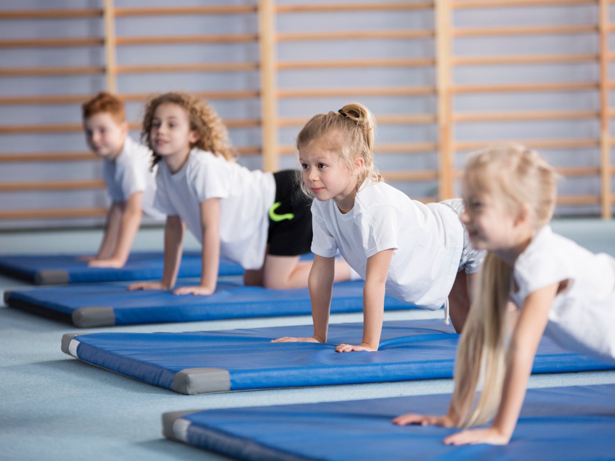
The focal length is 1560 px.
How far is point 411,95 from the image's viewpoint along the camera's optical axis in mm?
14639

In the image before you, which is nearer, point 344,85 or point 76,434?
point 76,434

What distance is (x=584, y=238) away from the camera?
11.0m

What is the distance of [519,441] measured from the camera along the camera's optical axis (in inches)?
106

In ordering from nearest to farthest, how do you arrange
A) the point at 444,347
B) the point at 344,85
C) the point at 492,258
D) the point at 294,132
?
the point at 492,258 → the point at 444,347 → the point at 294,132 → the point at 344,85

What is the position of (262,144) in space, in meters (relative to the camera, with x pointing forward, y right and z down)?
(14.51, -0.42, -0.80)

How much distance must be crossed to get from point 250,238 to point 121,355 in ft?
8.95

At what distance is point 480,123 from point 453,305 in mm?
9903

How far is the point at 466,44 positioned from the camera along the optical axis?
14646 millimetres

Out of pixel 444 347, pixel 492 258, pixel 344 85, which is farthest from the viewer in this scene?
pixel 344 85

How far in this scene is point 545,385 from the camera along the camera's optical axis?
3.81 meters

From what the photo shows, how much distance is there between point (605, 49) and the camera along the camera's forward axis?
46.4ft

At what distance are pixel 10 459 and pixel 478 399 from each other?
38.2 inches

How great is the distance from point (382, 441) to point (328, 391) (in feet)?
3.54

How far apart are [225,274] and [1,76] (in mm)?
6719

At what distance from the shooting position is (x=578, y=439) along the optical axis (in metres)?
2.75

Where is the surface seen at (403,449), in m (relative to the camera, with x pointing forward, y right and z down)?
(2.58, 0.16, 0.36)

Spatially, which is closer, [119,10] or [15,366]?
[15,366]

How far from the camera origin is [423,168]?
578 inches

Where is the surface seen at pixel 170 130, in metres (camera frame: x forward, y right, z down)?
(6.17, -0.54, -0.39)

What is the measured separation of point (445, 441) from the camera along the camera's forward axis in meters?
2.65

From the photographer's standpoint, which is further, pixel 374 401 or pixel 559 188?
pixel 559 188

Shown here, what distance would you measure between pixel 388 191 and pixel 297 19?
34.1 feet
